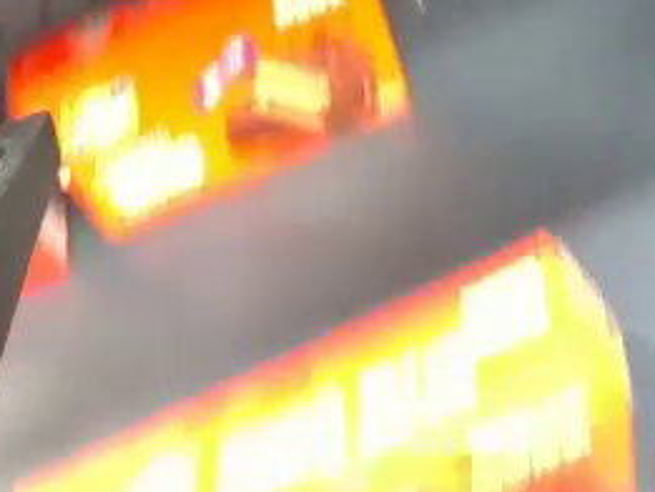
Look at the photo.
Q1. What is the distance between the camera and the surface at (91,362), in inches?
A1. ~15.3 inches

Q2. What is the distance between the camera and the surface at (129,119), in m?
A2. ~0.384 metres

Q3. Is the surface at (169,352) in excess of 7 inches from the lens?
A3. yes

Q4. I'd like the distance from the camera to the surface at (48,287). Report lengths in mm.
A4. ~424 millimetres

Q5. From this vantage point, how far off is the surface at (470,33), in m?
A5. ~0.449 metres

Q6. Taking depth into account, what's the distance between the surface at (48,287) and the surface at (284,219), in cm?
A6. ~12.9 centimetres

